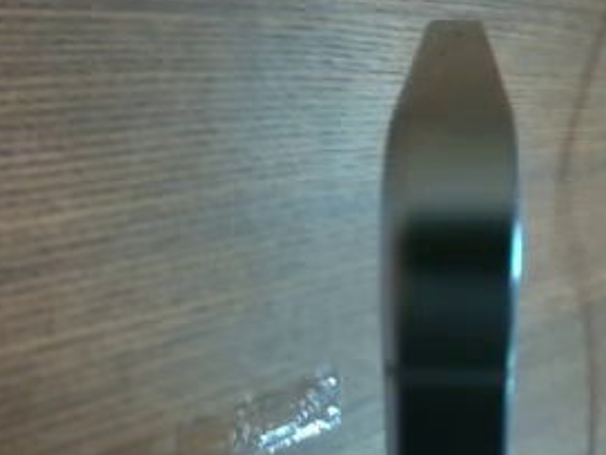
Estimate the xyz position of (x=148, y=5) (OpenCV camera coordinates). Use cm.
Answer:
(-2.9, -4.3, 15.5)

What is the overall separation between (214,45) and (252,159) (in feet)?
0.084

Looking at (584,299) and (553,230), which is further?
(584,299)

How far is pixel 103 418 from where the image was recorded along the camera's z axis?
6.35 inches

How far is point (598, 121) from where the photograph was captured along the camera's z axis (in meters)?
0.255

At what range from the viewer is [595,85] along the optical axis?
0.822 feet

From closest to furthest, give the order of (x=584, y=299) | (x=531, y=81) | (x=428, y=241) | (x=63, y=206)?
(x=428, y=241), (x=63, y=206), (x=531, y=81), (x=584, y=299)

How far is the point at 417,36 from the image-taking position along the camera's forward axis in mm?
197

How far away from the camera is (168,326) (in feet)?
0.547

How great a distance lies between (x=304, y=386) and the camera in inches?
7.57

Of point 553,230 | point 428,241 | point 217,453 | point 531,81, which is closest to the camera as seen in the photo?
point 428,241

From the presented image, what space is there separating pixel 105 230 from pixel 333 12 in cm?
7.4

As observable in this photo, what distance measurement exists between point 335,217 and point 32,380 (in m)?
0.079

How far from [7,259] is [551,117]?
0.171m

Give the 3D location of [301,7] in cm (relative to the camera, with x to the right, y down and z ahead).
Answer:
(0.1, -5.0, 17.5)

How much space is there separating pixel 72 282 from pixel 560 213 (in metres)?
0.169

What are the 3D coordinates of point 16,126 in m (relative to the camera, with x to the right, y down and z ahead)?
(-0.050, -0.018, 0.144)

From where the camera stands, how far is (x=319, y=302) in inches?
7.52

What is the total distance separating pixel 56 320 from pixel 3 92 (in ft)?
0.142

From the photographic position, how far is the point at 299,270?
0.610ft

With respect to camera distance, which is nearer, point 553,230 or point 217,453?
point 217,453

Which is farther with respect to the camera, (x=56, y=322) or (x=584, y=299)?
(x=584, y=299)

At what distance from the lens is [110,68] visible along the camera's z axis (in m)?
0.152
